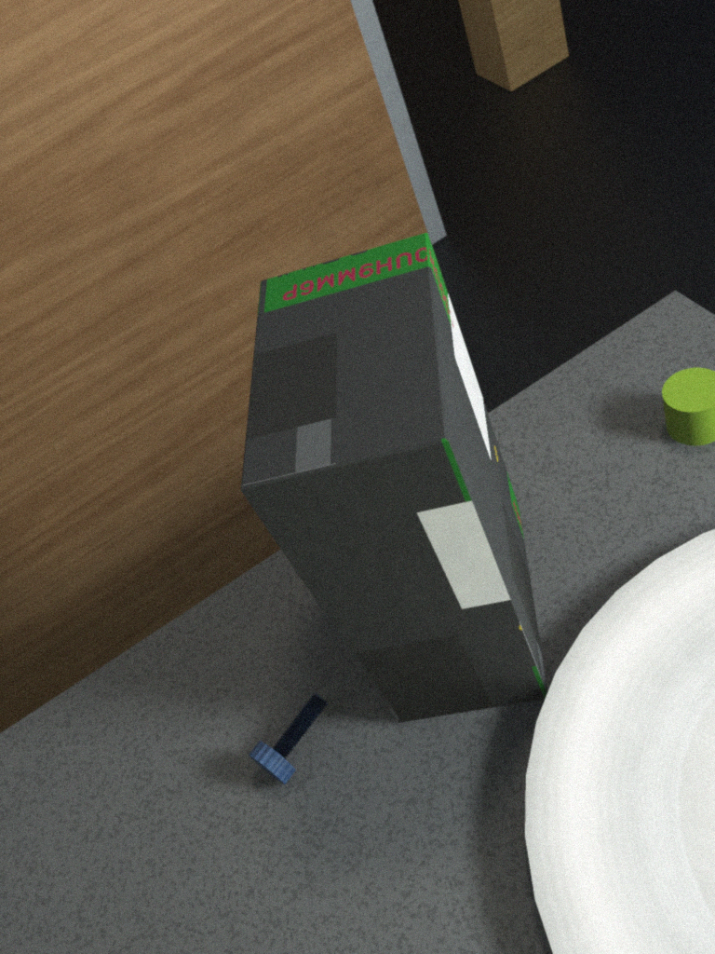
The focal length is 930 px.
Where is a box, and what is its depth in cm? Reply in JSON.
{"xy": [391, 482], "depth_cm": 26.7}
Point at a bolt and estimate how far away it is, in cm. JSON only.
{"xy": [288, 742], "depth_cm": 38.1}
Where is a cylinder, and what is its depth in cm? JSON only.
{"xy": [690, 406], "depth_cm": 40.7}
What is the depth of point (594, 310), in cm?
147.6
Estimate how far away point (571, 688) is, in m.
0.353
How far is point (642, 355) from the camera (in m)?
0.466
